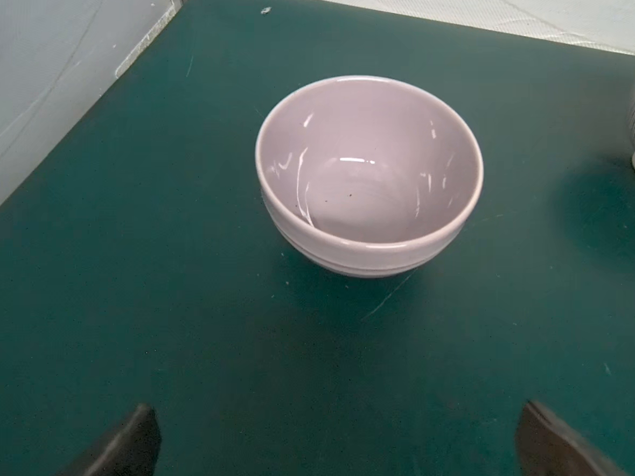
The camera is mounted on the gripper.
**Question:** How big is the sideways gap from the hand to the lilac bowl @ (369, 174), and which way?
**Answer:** right 2.3 cm

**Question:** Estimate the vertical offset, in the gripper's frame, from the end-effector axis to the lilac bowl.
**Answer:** up 0.8 cm

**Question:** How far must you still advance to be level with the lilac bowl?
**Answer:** 16.2 cm

